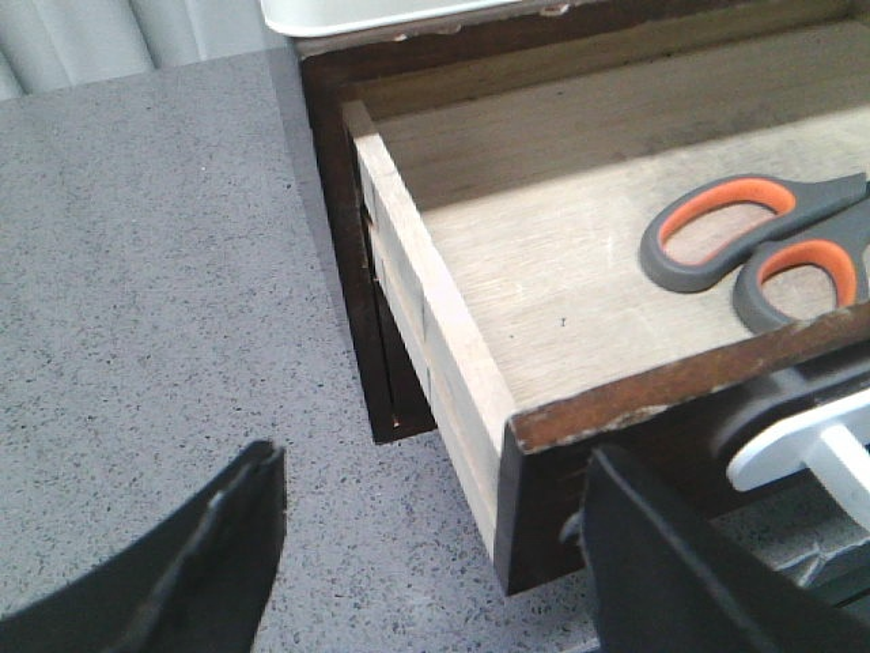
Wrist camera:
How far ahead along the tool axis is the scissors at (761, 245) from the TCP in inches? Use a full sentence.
The approach depth from the fingertips to the scissors at (761, 245) is about 5.8 in.
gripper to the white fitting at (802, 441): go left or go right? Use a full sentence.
To grasp the white fitting at (802, 441), the jaws have to slide right.
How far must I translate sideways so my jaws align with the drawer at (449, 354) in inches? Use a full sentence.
Measured sideways from the fingers, the position of the drawer at (449, 354) is 0.2 in to the right.
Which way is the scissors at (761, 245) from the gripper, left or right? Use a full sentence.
To reach the scissors at (761, 245), the hand has to go right.
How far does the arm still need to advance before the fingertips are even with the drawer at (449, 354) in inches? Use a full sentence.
The axial distance from the jaws to the drawer at (449, 354) is 2.3 in.
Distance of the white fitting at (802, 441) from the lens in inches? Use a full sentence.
From where the picture was taken, the white fitting at (802, 441) is about 6.4 in away.
